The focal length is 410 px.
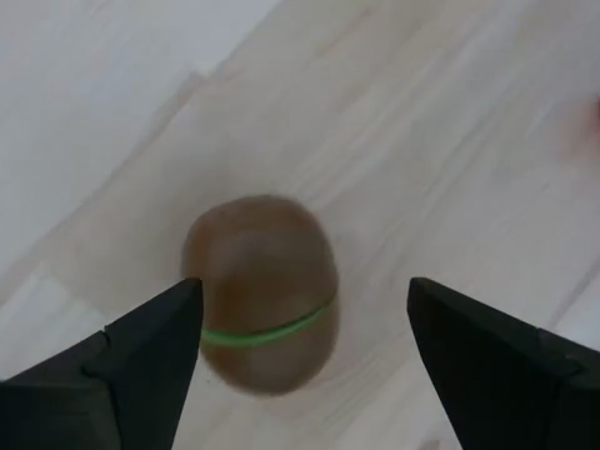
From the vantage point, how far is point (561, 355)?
6.7 centimetres

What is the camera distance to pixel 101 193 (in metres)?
0.144

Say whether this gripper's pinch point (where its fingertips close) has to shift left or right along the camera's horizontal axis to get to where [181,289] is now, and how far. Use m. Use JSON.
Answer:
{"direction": "left", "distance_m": 0.031}

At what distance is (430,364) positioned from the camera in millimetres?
97

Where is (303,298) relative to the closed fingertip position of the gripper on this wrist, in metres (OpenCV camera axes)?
(-0.002, 0.002, 0.011)

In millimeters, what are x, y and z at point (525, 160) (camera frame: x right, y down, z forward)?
(101, -29, 188)

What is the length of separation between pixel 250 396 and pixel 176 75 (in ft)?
0.425

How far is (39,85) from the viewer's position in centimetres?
13.6

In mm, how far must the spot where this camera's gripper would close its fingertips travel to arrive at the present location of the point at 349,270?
64

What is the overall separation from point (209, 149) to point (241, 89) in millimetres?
26

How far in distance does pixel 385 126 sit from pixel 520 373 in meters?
0.120

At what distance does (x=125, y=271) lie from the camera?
0.148 meters

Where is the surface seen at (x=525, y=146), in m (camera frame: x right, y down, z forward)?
(0.100, -0.035, 0.187)

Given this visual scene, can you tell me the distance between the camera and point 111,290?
0.147 metres

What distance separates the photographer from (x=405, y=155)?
17.3cm

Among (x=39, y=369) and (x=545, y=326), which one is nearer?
(x=39, y=369)

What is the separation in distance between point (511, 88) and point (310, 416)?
167 millimetres

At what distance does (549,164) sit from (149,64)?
17.7 centimetres

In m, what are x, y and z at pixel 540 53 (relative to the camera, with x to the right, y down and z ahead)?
(0.106, -0.076, 0.185)

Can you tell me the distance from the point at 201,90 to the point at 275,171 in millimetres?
41

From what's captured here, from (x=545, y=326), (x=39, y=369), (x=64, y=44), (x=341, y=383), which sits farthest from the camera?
(x=545, y=326)

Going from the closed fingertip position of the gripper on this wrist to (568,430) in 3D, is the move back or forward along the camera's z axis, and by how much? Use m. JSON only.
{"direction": "back", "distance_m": 0.050}

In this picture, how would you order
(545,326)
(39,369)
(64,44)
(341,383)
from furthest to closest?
(545,326) > (341,383) > (64,44) > (39,369)

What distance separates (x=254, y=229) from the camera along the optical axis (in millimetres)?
124

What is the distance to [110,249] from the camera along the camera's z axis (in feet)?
0.480

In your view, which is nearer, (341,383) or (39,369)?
(39,369)

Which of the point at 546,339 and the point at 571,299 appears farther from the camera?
the point at 571,299
